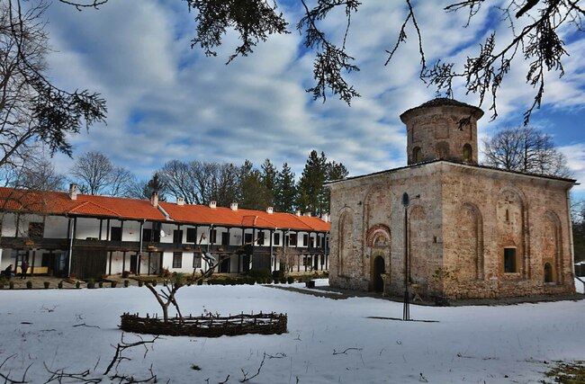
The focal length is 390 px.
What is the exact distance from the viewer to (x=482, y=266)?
17.6 metres

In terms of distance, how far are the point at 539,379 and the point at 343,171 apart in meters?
50.3

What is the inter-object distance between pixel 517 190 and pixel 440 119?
17.5ft

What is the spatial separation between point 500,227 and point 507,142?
15.5m

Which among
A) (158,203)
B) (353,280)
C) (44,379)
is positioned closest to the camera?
(44,379)

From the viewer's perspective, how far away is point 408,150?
20.6 metres

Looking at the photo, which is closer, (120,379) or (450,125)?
(120,379)

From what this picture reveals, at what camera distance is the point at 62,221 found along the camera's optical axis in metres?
27.1

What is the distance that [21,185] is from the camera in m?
17.8

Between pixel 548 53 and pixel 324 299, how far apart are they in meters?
14.6

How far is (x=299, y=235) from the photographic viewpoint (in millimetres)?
39094

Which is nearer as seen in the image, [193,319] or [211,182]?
[193,319]

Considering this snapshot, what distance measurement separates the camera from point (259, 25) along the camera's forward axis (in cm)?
538

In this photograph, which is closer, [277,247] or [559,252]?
[559,252]

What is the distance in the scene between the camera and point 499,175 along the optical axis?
62.2 ft

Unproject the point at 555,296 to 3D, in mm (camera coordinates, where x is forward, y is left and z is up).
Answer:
(19609, -13201, -5235)

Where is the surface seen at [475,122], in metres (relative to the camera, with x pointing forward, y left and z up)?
(20.58, -9.64, 3.65)

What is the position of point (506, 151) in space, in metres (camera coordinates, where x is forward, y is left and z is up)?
(31.36, -17.14, 3.25)

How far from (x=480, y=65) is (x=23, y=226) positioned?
28906mm

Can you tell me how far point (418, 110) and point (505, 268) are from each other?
28.9 feet

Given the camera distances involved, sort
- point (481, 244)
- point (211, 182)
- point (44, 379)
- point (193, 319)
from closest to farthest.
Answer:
point (44, 379) < point (193, 319) < point (481, 244) < point (211, 182)

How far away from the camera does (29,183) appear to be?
18.1 meters

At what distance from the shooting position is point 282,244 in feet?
124
